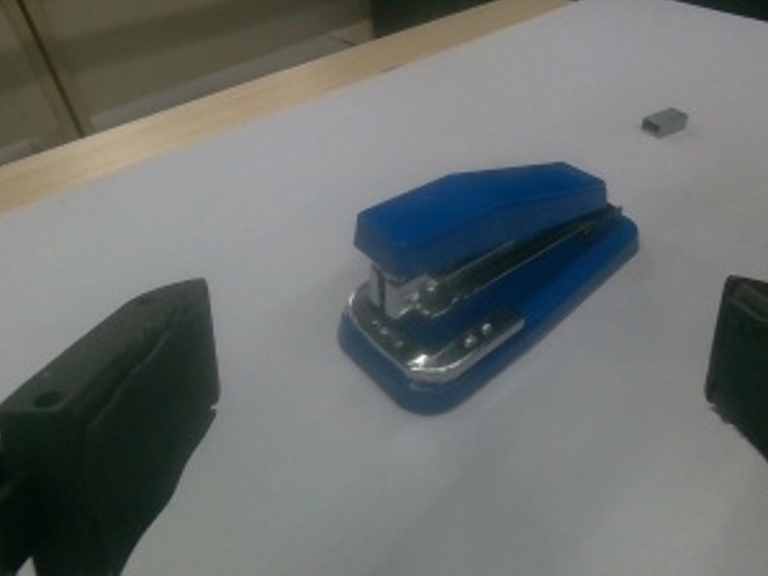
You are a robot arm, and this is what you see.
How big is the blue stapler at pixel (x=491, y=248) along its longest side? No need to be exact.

Approx. 11 cm.

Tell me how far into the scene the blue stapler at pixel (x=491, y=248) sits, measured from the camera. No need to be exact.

Approx. 19 cm.

